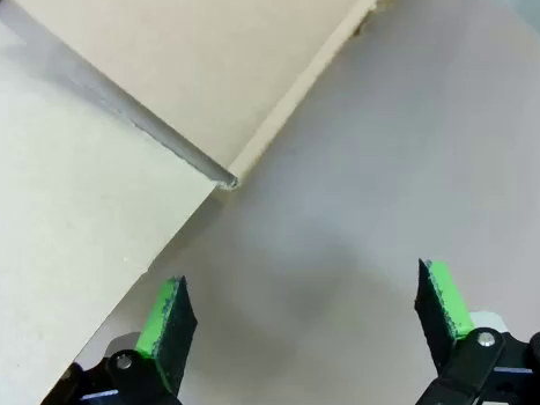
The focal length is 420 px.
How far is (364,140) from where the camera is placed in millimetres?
255

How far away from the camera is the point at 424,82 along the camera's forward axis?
0.26 metres

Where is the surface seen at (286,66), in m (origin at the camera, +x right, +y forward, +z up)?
(0.005, 0.140, 0.047)

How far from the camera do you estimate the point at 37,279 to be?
0.357 ft

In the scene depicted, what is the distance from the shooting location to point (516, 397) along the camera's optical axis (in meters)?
0.09

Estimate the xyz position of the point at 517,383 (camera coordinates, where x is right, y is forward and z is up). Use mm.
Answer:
(61, 86, -46)

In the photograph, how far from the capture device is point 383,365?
24.8cm

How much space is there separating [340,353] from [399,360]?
40mm

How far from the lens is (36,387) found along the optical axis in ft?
0.30

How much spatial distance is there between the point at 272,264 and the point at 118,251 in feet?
0.45

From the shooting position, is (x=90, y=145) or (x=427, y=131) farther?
(x=427, y=131)

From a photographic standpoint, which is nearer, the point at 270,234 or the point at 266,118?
the point at 266,118

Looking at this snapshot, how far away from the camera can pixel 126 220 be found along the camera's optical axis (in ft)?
0.41

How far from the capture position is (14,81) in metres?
0.13

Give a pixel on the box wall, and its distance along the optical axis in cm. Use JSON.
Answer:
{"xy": [183, 24], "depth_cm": 12.8}

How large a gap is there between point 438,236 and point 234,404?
167 mm

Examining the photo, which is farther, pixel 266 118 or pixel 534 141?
pixel 534 141

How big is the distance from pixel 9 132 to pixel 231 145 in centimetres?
7.9
